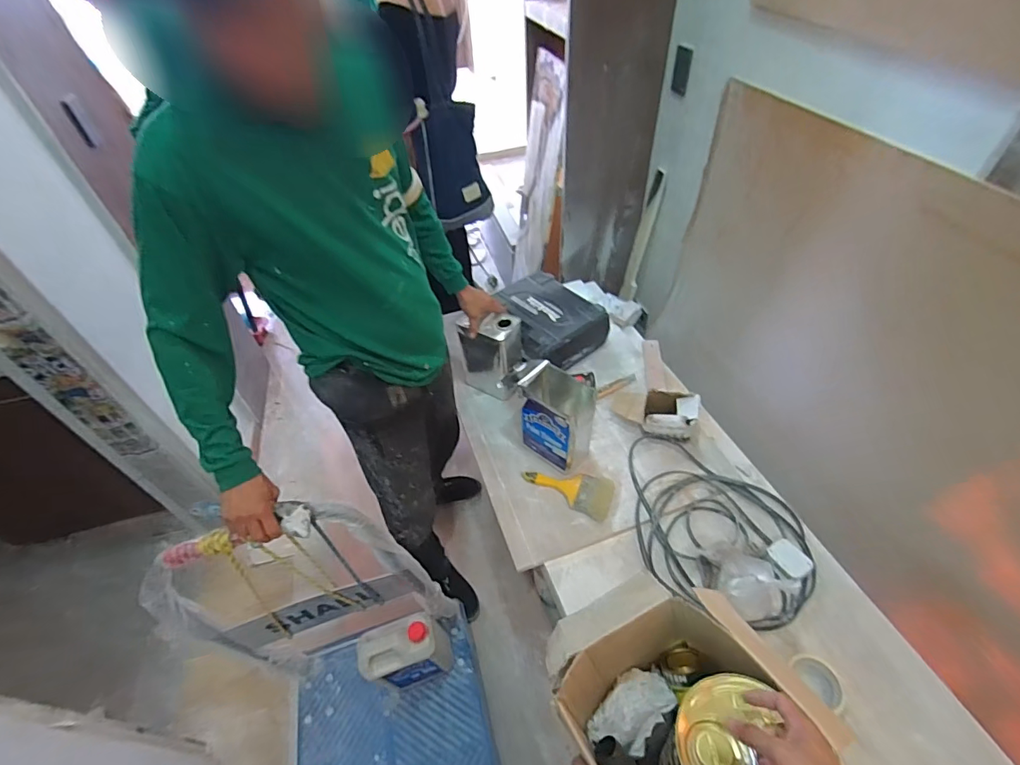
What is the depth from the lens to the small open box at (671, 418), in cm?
131.5
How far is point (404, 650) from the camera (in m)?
1.161
